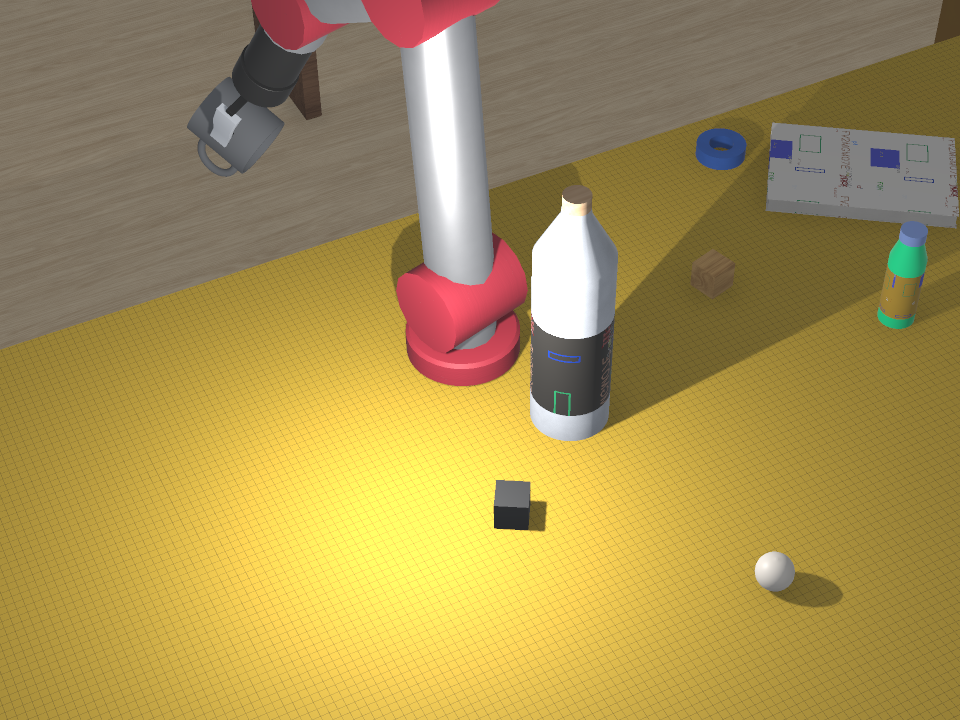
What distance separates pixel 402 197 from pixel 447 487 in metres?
1.60

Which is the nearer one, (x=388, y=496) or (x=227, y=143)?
(x=388, y=496)

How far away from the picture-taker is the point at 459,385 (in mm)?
1950

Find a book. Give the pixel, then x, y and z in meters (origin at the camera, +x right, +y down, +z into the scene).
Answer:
[862,175], at (0.485, -0.234, 2.189)

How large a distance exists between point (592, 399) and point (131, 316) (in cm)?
57.4

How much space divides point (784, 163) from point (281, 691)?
980mm

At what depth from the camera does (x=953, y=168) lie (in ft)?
7.21

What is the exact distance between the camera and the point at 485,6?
169.2 cm

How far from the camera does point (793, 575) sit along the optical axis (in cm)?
172.6

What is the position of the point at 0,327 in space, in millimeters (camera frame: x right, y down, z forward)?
(-868, -59, 3122)

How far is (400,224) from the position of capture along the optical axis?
85.06 inches

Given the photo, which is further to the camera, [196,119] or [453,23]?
[196,119]

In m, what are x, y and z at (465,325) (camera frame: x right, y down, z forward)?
(-0.016, -0.038, 1.889)

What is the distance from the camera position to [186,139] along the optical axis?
11.535 feet

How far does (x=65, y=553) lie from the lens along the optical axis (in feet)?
5.87

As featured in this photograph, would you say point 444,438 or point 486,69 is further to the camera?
point 486,69

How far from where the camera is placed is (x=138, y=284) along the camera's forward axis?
3.20 metres

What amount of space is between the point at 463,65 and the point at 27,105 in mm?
2122
